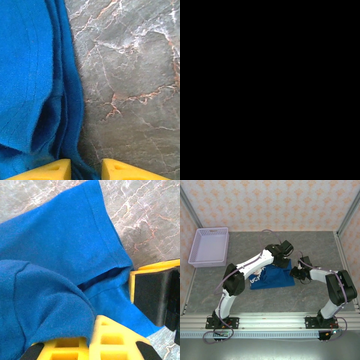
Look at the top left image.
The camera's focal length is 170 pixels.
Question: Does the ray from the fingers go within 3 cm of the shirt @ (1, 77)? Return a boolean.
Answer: false

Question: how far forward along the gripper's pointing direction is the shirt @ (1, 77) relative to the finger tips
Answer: 1.2 in

